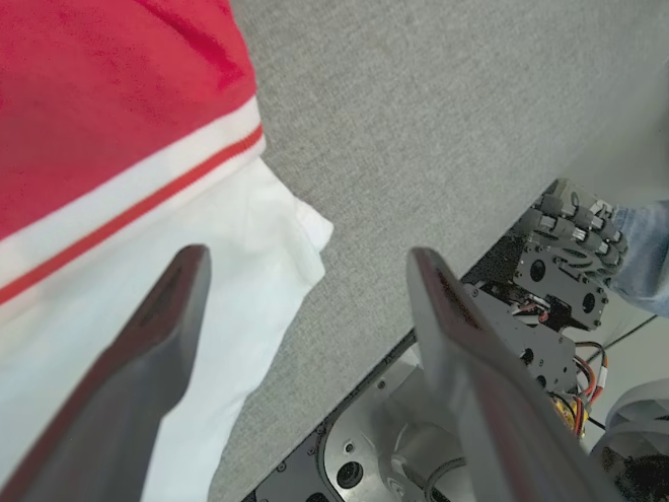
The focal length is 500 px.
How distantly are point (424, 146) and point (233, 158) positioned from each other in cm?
8.9

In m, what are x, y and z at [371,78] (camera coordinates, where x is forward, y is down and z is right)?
(0.184, -0.064, 0.014)

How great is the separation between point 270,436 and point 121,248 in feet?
0.319

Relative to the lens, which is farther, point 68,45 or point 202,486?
point 202,486

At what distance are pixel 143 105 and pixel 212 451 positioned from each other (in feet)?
0.402

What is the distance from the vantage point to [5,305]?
125 mm

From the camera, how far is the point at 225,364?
173 mm

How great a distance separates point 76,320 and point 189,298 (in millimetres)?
70

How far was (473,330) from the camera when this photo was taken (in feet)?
0.282

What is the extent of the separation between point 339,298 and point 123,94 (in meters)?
0.110

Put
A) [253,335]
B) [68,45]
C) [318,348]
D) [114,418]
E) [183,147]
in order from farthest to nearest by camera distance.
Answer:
1. [318,348]
2. [253,335]
3. [183,147]
4. [68,45]
5. [114,418]

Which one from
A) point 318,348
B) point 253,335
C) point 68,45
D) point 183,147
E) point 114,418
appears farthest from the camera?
point 318,348

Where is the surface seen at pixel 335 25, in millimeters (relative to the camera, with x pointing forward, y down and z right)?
(171, -79, 0)

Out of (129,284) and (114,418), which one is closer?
(114,418)

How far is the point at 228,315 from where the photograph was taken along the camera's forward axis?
169 mm

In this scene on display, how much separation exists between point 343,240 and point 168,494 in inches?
4.36

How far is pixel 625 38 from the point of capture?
289mm

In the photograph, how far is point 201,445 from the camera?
17.5 centimetres

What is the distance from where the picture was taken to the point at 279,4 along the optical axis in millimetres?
157

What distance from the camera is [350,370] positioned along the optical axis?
0.212 m

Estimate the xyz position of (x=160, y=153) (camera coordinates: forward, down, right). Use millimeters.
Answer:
(138, -28, -50)

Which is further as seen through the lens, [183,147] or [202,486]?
[202,486]

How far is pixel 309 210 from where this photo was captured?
180 millimetres
